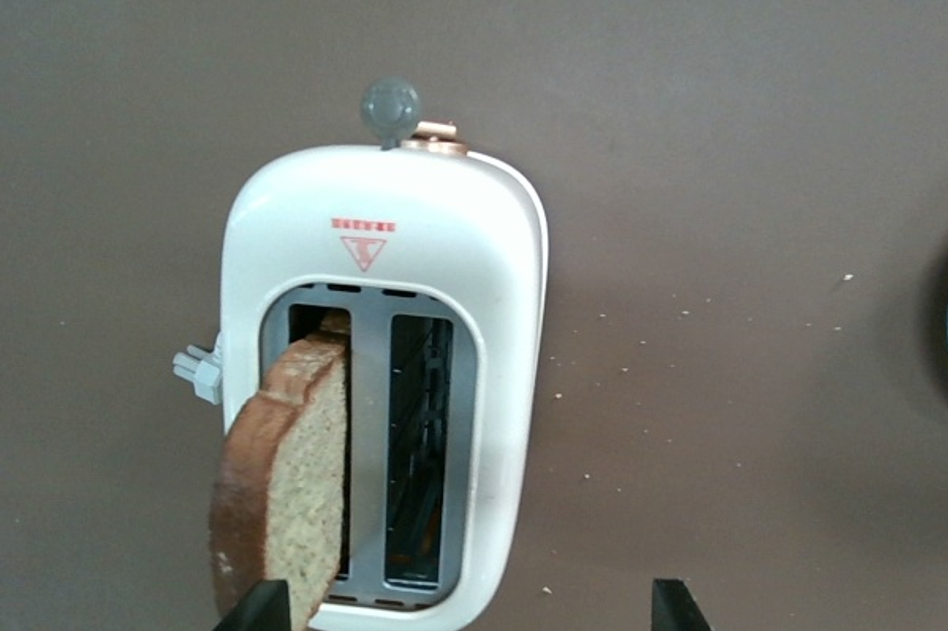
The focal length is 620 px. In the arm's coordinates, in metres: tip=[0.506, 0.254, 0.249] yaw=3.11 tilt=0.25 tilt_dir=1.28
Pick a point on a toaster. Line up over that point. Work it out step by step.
Toaster: at (483, 386)
Spot straight below the gripper: (500, 440)
Offset right in the image ≈ -0.006 m
Offset up in the image ≈ 0.024 m
Image right, in the arm's axes = (cos(yaw), sin(yaw)) = (cos(3.11), sin(3.11)) = (-1.000, 0.032)
Image up, in the arm's axes = (-sin(yaw), cos(yaw)) = (-0.032, -1.000)
Move = offset right · image right + offset up · image up = -0.006 · (-1.000, 0.032) + 0.024 · (-0.032, -1.000) = (0.005, -0.024) m
Target = tip + move = (0.506, 0.254) + (0.005, -0.024) = (0.511, 0.230) m
Distance to move = √(0.005² + (-0.024)²) = 0.025 m
Lined up before the move (within 0.02 m)? 0.025 ≥ 0.02, so no
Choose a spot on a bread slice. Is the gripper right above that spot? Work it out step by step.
Bread slice: at (287, 487)
Spot straight below the gripper: (500, 440)
Offset right in the image ≈ -0.066 m
Offset up in the image ≈ 0.007 m (as if seen from straight overhead; perspective puts the point's pixel below the landing spot)
Image right, in the arm's axes = (cos(yaw), sin(yaw)) = (cos(3.11), sin(3.11)) = (-1.000, 0.032)
Image up, in the arm's axes = (-sin(yaw), cos(yaw)) = (-0.032, -1.000)
Move = offset right · image right + offset up · image up = -0.066 · (-1.000, 0.032) + 0.007 · (-0.032, -1.000) = (0.066, -0.009) m
Target = tip + move = (0.506, 0.254) + (0.066, -0.009) = (0.572, 0.245) m
Distance to move = √(0.066² + (-0.009)²) = 0.067 m
Lined up (within 0.02 m)? 0.067 ≥ 0.02, so no
